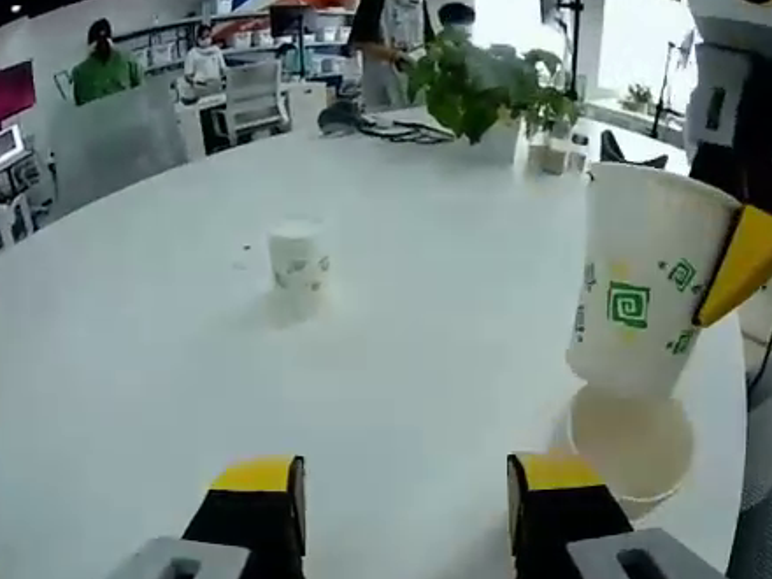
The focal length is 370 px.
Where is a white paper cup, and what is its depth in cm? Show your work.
Location: (299, 255)
Edge pixels: (272, 269), (328, 264)
Size in the image = sqrt((328 - 272)**2 + (269 - 264)**2) = 56 px
Real size ~ 5.4 cm
Depth = focal length * real size / size in the image = 370 * 5.4 / 56 = 35.7 cm
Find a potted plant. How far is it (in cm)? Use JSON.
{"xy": [483, 92], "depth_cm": 66.9}
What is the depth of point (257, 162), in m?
0.802
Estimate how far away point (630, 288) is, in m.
0.118
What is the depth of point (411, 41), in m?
1.430
